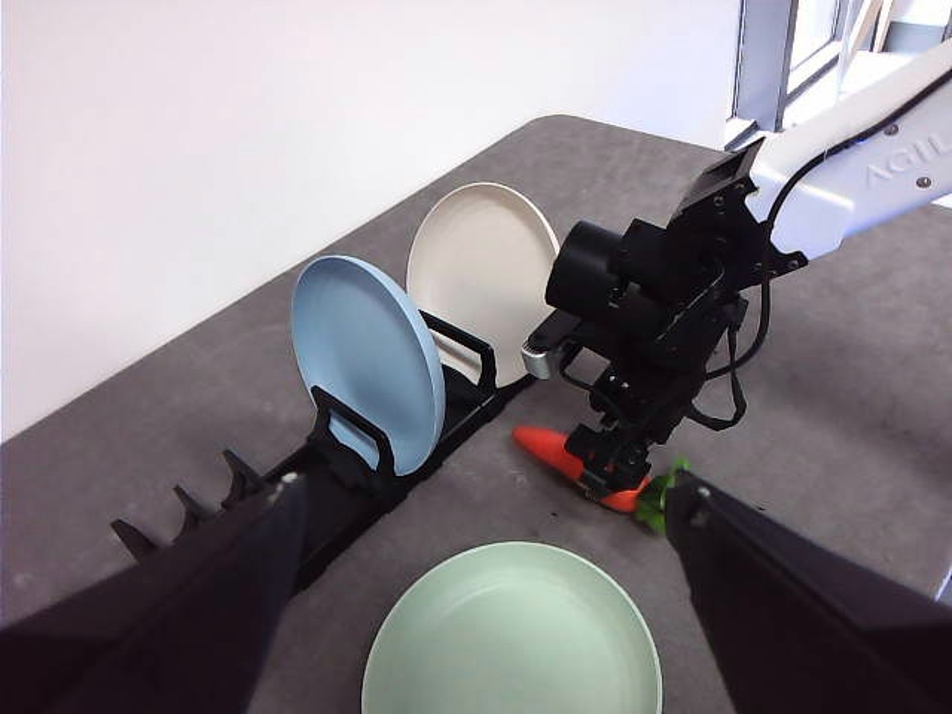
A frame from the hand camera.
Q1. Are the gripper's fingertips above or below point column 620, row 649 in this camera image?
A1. above

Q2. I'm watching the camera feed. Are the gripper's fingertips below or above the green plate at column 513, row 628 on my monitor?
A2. above

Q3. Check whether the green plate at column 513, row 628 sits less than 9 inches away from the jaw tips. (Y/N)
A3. N

